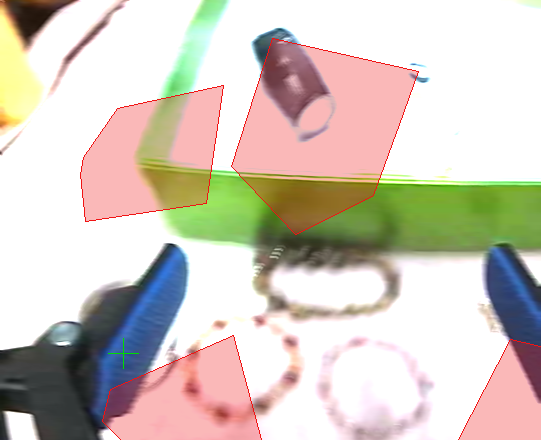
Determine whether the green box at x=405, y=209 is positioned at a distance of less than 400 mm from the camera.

Yep

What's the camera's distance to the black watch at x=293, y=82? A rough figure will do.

240 mm

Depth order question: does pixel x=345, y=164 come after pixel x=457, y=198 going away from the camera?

Yep

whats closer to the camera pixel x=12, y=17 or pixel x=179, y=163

Pixel x=179, y=163

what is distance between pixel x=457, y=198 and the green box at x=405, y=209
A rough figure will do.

24 mm

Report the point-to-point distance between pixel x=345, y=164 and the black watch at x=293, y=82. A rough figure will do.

59 mm

